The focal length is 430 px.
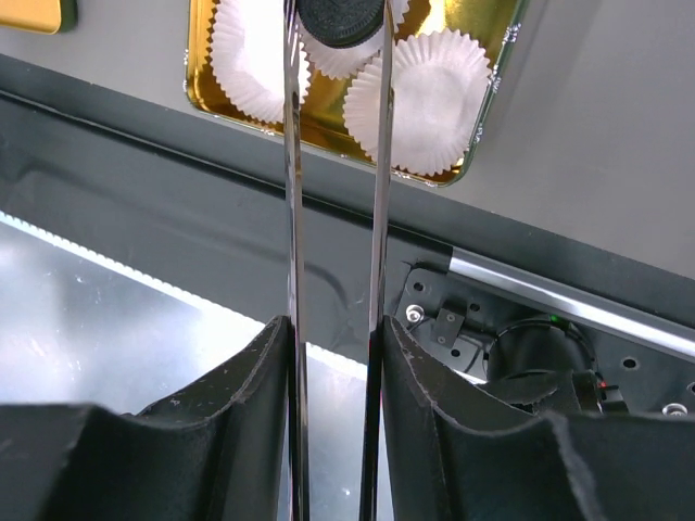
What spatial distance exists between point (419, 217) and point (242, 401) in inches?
9.54

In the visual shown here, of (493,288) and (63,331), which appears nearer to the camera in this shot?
(493,288)

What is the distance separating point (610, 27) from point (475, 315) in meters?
0.181

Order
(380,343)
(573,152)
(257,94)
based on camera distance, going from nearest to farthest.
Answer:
(380,343)
(573,152)
(257,94)

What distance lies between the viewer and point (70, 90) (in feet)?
1.165

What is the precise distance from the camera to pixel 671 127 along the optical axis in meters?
0.220

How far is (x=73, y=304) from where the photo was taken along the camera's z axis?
1.471 feet

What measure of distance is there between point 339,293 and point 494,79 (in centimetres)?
18.6

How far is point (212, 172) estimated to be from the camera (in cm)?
33.1

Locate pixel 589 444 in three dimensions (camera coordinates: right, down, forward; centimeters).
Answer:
(1.8, 1.4, 3.2)

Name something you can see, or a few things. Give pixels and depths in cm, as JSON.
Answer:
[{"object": "black cookie", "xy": [340, 20], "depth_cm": 19.9}, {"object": "white paper cups", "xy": [429, 98], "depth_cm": 24.6}, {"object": "gold-lined tin", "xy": [315, 122], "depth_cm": 26.4}]

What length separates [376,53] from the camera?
0.227m

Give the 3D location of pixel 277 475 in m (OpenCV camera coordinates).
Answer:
(-0.016, 0.050, 0.100)

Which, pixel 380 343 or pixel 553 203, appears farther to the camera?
pixel 553 203

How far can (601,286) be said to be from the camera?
277 mm

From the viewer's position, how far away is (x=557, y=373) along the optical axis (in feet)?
0.606

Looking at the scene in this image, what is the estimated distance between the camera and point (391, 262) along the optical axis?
304 mm

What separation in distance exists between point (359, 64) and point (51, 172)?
0.319 m
